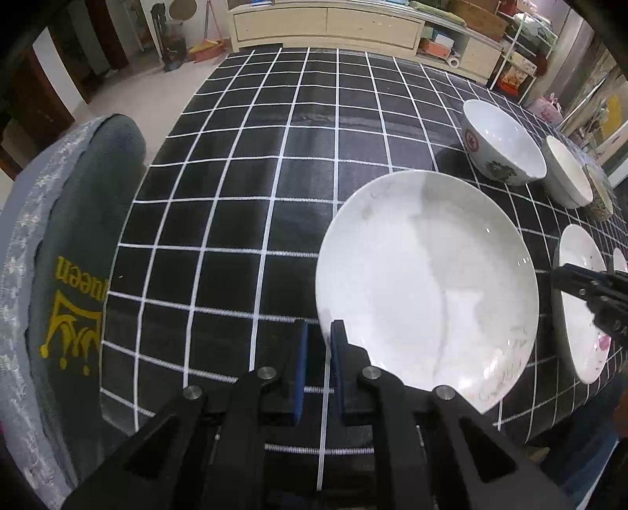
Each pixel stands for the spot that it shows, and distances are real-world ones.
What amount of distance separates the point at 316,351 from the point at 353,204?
100 millimetres

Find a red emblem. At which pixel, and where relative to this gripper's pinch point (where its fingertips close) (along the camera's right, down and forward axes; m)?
(471, 140), offset (0.156, -0.158, 0.051)

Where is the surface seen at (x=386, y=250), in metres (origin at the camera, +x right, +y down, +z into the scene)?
(0.047, -0.008, 0.158)

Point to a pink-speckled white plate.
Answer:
(581, 318)

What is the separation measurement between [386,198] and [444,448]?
146mm

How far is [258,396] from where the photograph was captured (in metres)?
0.065

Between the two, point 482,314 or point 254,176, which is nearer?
point 482,314

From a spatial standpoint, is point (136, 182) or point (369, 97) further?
point (369, 97)

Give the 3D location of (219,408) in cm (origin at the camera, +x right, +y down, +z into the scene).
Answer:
(-3.2, 4.7, 6.3)

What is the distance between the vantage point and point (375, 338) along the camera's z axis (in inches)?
5.69

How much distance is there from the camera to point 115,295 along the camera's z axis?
0.163 m

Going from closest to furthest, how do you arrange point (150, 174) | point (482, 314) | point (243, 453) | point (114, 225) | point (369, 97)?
point (243, 453)
point (482, 314)
point (114, 225)
point (150, 174)
point (369, 97)

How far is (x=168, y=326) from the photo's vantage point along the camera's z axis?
0.158 meters

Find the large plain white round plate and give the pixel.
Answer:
(426, 288)

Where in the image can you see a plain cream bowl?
(569, 179)

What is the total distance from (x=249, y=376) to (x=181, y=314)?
120 mm

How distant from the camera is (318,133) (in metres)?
0.225

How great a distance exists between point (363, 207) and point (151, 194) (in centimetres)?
21.1

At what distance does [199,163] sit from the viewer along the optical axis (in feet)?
0.691

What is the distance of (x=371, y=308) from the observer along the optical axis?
0.487 feet

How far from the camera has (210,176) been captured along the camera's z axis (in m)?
0.205
